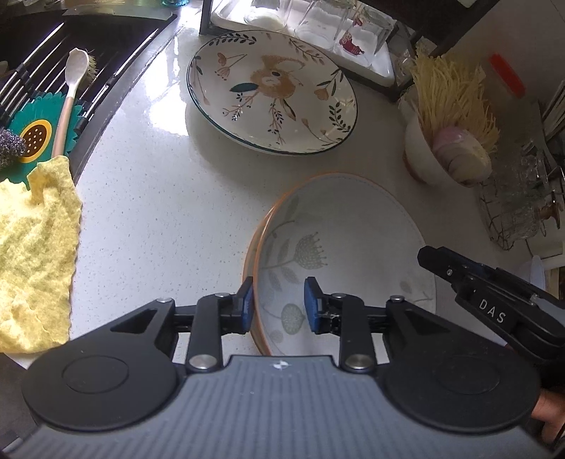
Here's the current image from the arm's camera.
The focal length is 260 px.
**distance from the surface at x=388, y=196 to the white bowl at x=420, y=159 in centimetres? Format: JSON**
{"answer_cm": 9.0}

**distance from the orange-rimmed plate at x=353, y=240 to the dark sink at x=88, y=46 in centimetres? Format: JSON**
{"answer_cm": 50.9}

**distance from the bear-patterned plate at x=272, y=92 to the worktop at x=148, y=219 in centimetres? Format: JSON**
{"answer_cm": 18.3}

